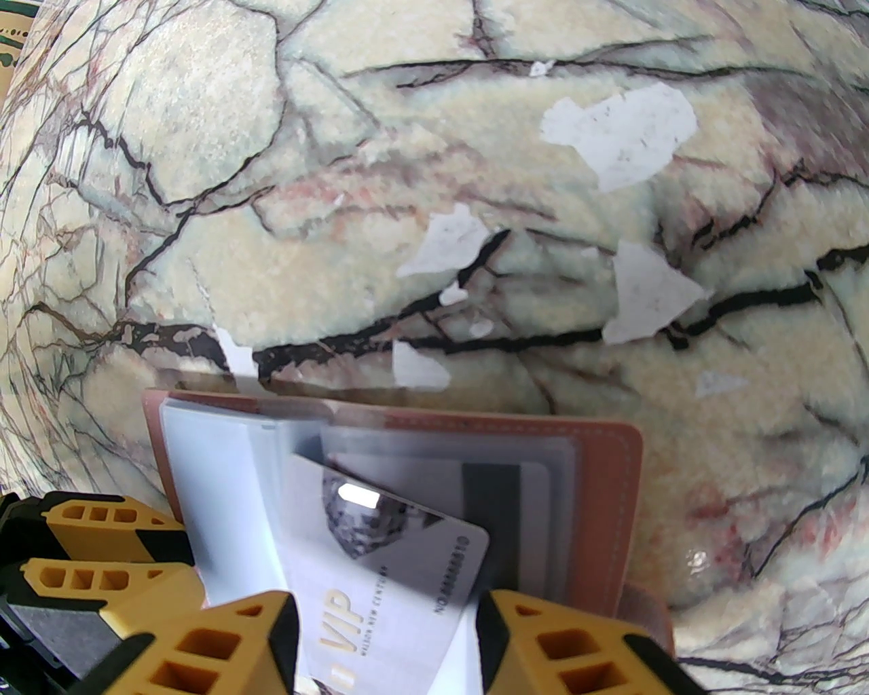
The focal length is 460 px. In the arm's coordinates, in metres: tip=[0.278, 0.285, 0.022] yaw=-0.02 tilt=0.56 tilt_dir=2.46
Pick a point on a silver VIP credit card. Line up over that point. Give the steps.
Silver VIP credit card: at (380, 577)
Where the gripper would land: (430, 547)
Error right in the picture ≈ -0.014 m
Error up in the picture ≈ -0.013 m
Picture right, in the arm's axes = (cos(yaw), sin(yaw)) = (cos(-0.02), sin(-0.02)) = (1.000, -0.020)
Picture up, in the arm's axes = (-sin(yaw), cos(yaw)) = (0.020, 1.000)
Move = error right * picture right + error up * picture up = -0.014 * (1.000, -0.020) + (-0.013) * (0.020, 1.000) = (-0.014, -0.013) m
Target = tip + move = (0.278, 0.285) + (-0.014, -0.013) = (0.264, 0.272) m
Length of the move = sqrt((-0.014)^2 + (-0.013)^2) = 0.019 m
Lined up already (within 0.02 m)? 0.019 < 0.02, so yes
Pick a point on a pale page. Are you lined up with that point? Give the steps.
Pale page: at (217, 489)
Where the gripper would land: (430, 547)
Error right in the picture ≈ -0.072 m
Error up in the picture ≈ 0.000 m
Picture right, in the arm's axes = (cos(yaw), sin(yaw)) = (cos(-0.02), sin(-0.02)) = (1.000, -0.020)
Picture up, in the arm's axes = (-sin(yaw), cos(yaw)) = (0.020, 1.000)
Move = error right * picture right + error up * picture up = -0.072 * (1.000, -0.020) + 0.000 * (0.020, 1.000) = (-0.072, 0.001) m
Target = tip + move = (0.278, 0.285) + (-0.072, 0.001) = (0.206, 0.286) m
Length of the move = sqrt((-0.072)^2 + 0.001^2) = 0.072 m
Lined up (within 0.02 m)? 0.072 >= 0.02, so no
